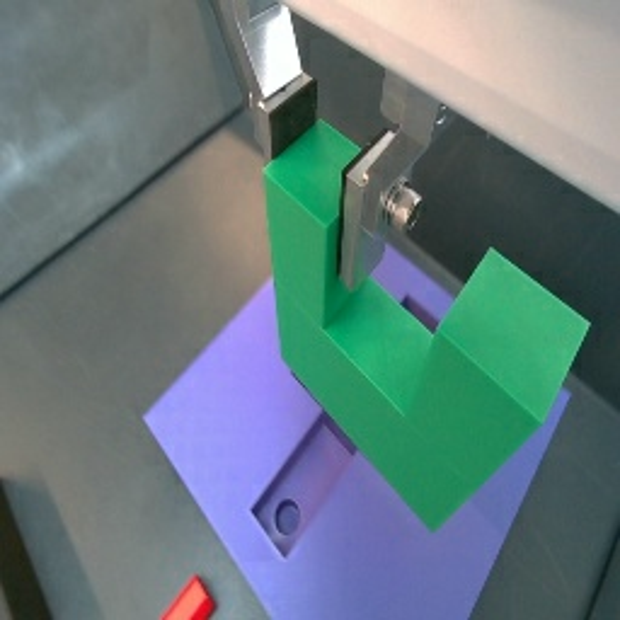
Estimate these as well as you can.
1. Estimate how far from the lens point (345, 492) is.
Around 258 mm.
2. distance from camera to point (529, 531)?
Around 291 mm.
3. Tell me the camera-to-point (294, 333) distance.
Around 186 mm.
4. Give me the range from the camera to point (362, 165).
Around 115 mm.
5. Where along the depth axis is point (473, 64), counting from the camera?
Around 65 mm.
